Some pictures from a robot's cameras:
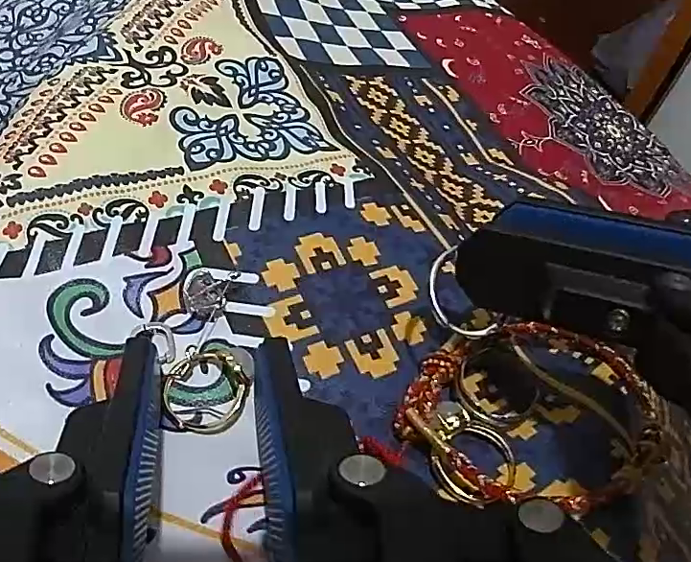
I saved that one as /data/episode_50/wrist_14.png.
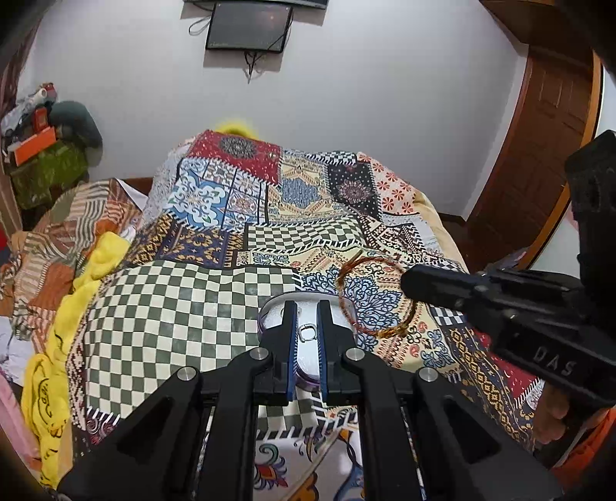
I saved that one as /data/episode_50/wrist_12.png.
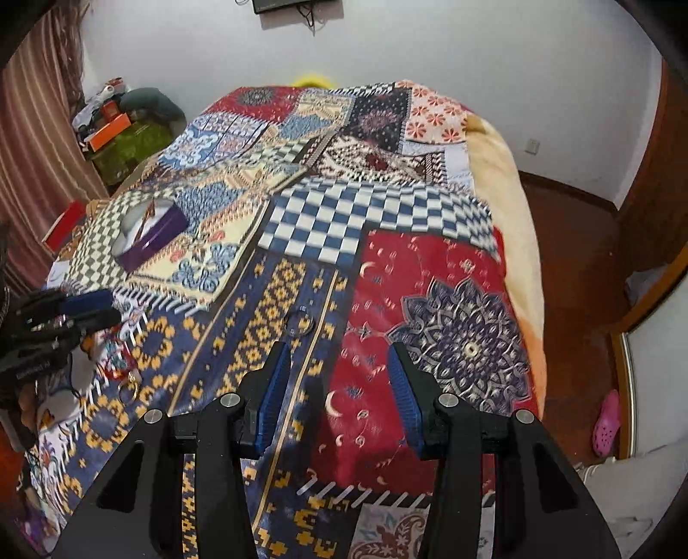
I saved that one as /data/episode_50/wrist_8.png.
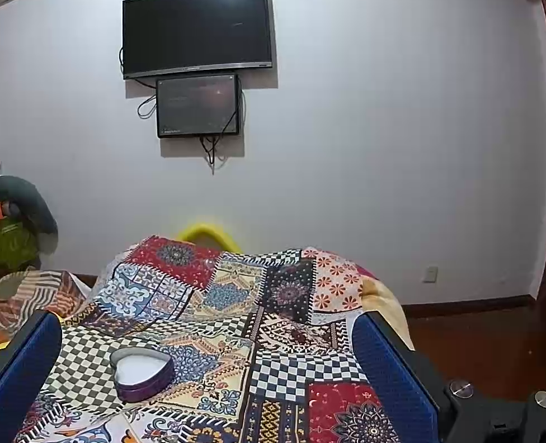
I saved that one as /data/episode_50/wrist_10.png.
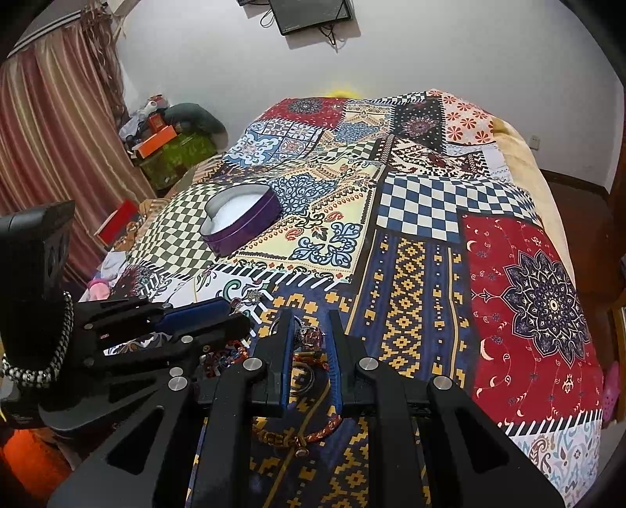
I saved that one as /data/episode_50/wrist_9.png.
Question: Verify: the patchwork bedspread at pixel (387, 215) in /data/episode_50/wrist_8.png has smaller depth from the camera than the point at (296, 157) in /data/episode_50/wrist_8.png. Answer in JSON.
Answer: {"answer": true}

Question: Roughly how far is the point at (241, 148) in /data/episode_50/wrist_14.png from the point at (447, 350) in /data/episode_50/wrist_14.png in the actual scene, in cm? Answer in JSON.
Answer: {"answer_cm": 8.5}

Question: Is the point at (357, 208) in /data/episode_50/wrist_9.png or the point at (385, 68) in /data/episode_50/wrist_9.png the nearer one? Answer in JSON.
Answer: {"answer": "point at (357, 208) in /data/episode_50/wrist_9.png"}

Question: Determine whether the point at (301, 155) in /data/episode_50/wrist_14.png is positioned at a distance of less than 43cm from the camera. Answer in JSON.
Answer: {"answer": true}

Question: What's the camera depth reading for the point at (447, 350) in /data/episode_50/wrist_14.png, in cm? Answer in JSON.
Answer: {"answer_cm": 14.7}

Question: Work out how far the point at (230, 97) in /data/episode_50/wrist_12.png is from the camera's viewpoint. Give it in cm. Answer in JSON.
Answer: {"answer_cm": 104.3}

